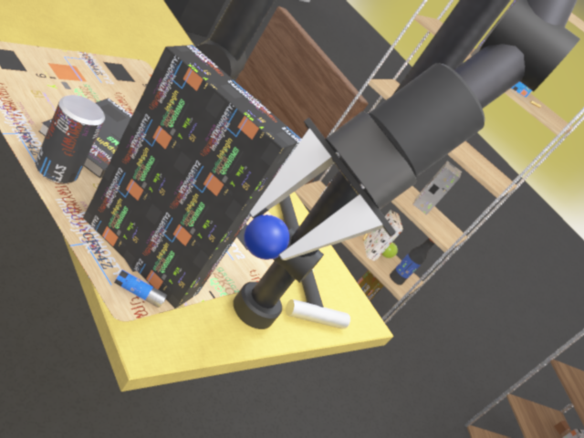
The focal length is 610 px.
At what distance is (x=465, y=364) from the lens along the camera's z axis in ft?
8.580

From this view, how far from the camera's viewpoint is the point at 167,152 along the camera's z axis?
2.532 feet

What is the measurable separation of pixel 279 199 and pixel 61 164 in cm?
47.6

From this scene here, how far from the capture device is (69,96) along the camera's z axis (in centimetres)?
86.2

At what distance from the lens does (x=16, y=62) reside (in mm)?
1075

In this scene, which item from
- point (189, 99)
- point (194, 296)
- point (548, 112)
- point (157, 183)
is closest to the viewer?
point (189, 99)

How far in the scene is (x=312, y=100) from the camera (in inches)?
98.66

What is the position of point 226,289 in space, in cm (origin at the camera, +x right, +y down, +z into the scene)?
(-10.1, 10.9, 93.2)

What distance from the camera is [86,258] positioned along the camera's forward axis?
2.698ft

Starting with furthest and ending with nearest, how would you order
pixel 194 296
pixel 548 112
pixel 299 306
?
pixel 548 112
pixel 299 306
pixel 194 296

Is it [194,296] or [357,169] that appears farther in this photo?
[194,296]

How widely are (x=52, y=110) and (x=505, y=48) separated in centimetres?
78.6

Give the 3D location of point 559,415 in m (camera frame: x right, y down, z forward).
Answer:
(0.995, 0.731, 2.278)

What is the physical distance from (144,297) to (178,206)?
134 millimetres

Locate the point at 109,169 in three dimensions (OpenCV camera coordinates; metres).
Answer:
(-0.249, -0.068, 0.825)

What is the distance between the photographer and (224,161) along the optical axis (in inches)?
28.96

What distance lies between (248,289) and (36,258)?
111.2 cm

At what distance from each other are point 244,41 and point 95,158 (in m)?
0.344

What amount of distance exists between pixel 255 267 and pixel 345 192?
309 millimetres

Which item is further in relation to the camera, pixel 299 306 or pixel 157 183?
pixel 299 306

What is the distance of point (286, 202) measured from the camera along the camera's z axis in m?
1.180

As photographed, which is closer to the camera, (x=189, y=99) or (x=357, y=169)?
(x=357, y=169)

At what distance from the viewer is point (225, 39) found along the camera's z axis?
3.557ft
